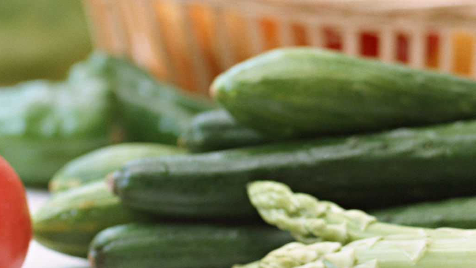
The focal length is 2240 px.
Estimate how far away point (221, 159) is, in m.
0.986
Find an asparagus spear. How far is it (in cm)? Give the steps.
Pixel: (314, 215)
Edge pixels: (248, 195), (420, 232)
Size in the image = √((420 − 248)² + (232 − 195)²) = 176 px
Real size ≈ 7.5 cm
Depth = focal length × real size / size in the image = 2240 × 7.5 / 176 = 95.5 cm
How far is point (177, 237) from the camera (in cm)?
98.5
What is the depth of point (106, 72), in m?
1.133
